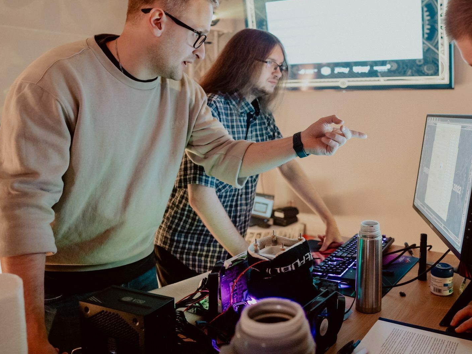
### Quick question, how long is the stainless steel thermos?
A) 43 centimeters B) 29 centimeters C) 20 centimeters
C)

### Need the farther of the stainless steel thermos and the rgb mechanical keyboard from the camera.
A) the stainless steel thermos B) the rgb mechanical keyboard
B)

